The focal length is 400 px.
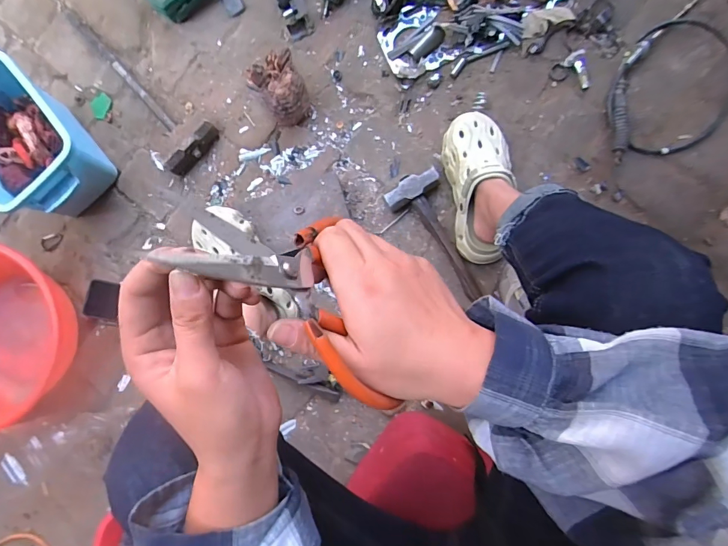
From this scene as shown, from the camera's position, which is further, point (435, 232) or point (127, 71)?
point (127, 71)

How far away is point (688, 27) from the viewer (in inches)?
26.66

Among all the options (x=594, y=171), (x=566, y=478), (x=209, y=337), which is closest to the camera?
(x=209, y=337)

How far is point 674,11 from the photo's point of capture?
0.682m

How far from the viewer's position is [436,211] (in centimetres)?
74.7

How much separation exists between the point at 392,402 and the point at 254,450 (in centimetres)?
8.9

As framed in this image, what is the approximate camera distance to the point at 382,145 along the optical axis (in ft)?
2.505

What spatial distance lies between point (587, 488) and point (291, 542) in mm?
190

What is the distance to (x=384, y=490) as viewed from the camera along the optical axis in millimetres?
517

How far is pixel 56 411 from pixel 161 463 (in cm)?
60.2

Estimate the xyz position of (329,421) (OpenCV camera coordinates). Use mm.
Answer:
(-69, 292, 753)

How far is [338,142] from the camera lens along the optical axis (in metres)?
0.780

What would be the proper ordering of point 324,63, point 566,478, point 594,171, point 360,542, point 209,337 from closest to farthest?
point 209,337, point 566,478, point 360,542, point 594,171, point 324,63

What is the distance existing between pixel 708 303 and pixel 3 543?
127.2 centimetres

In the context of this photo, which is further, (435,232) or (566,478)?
(435,232)

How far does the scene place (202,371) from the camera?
0.203m

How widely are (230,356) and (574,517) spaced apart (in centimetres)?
31.0

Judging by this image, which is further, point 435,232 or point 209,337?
point 435,232

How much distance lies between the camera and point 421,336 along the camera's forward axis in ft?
0.777

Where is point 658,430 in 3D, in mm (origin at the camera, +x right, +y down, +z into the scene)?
(152, 82, 207)

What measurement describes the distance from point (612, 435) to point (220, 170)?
787 mm

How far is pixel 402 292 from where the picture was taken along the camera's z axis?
0.803ft

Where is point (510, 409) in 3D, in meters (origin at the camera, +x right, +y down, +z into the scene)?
(0.085, 0.081, 0.231)
